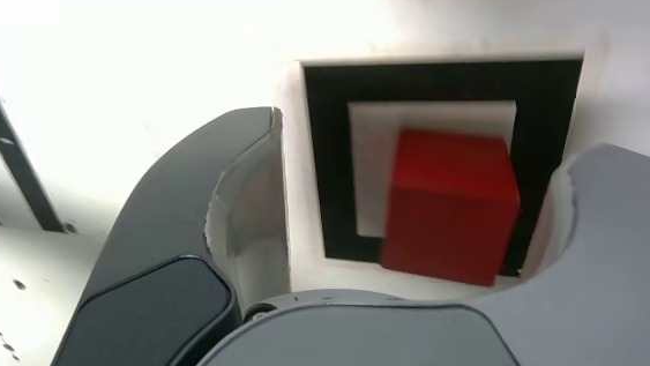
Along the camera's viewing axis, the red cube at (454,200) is 14.8cm out.
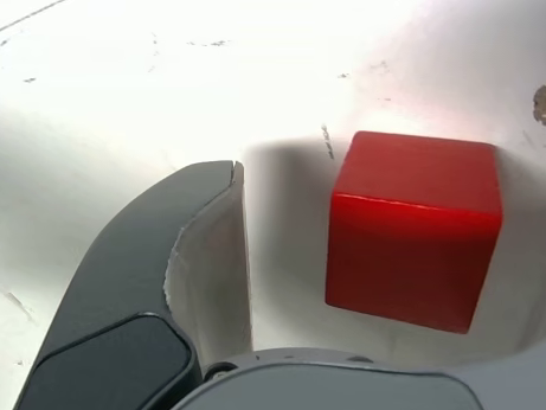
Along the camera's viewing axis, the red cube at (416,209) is 11.2cm out.
